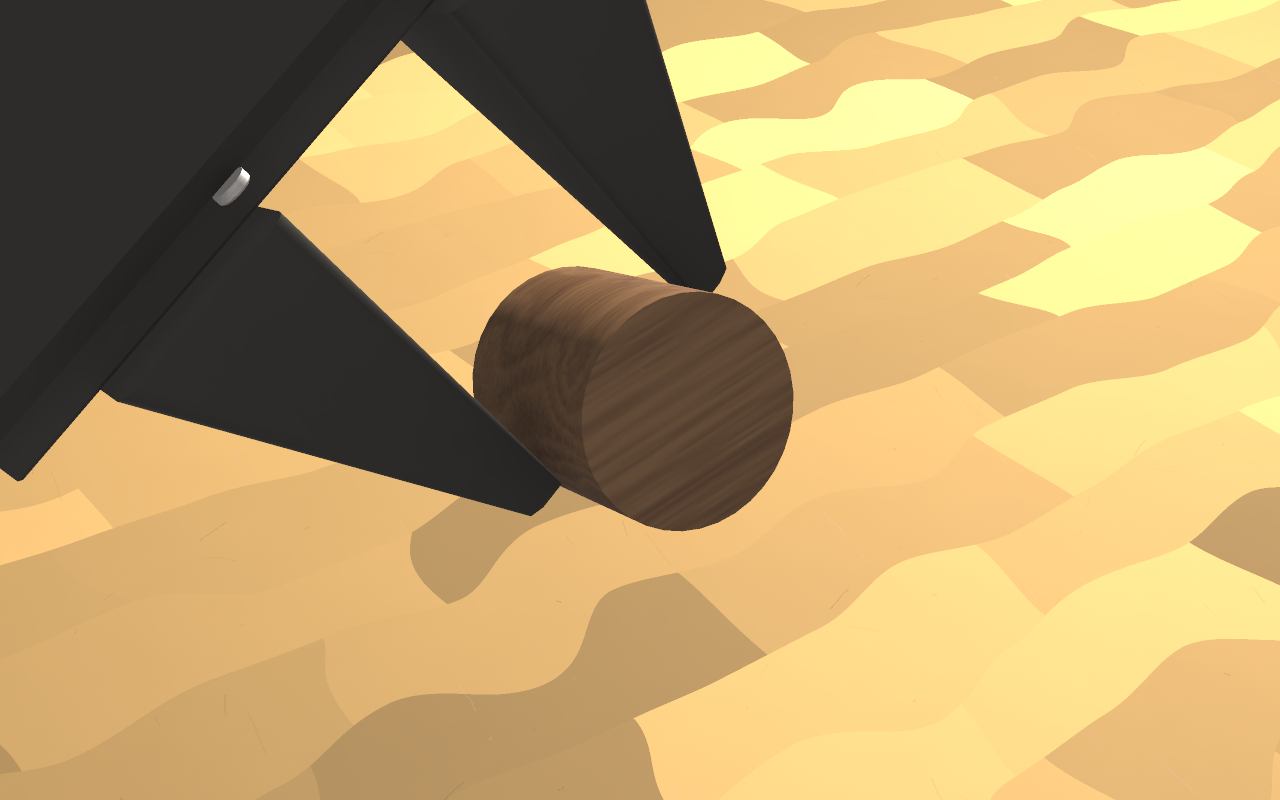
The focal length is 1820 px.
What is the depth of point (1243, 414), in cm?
90.5
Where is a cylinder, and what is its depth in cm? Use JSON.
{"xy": [639, 392], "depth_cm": 23.3}
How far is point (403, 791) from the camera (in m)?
0.678
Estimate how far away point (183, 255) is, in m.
0.217
